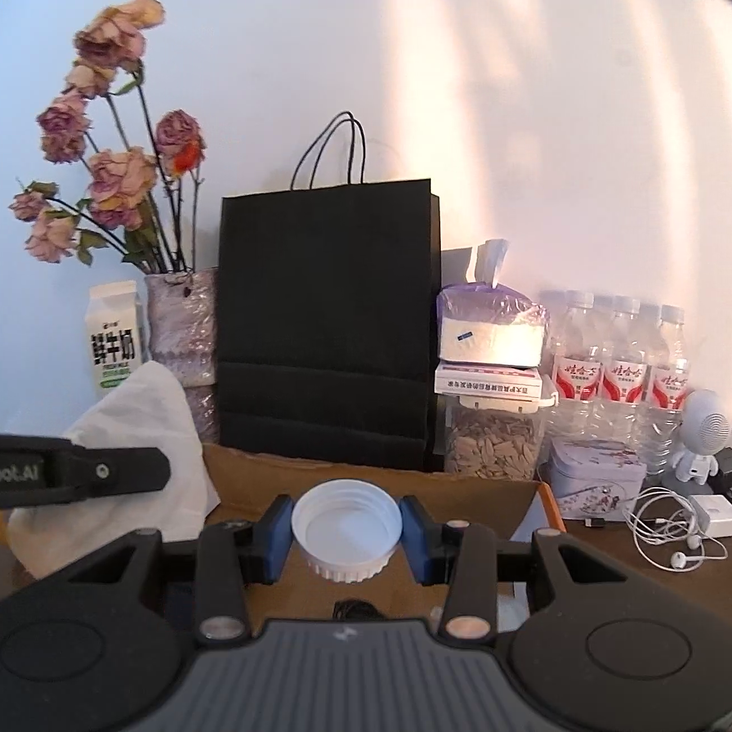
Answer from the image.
Q: Suppose the white screw cap near (347,527) and the seed jar near (492,445) traded spots. Would the white screw cap near (347,527) then be farther from the camera than the seed jar near (492,445)?
A. yes
B. no
A: A. yes
Q: Shove the white screw cap near (347,527) toward the seed jar near (492,445): does it go left or right in this picture?
A. left
B. right
A: B. right
Q: From the camera's view, a person staring at the seed jar near (492,445) hears 'look at the white screw cap near (347,527)'. Which way do they turn, left or right?
A. right
B. left
A: B. left
Q: A list sorted from nearest to farthest from the camera puts the seed jar near (492,445) before the white screw cap near (347,527). Is that order correct or wrong?
A. wrong
B. correct
A: A. wrong
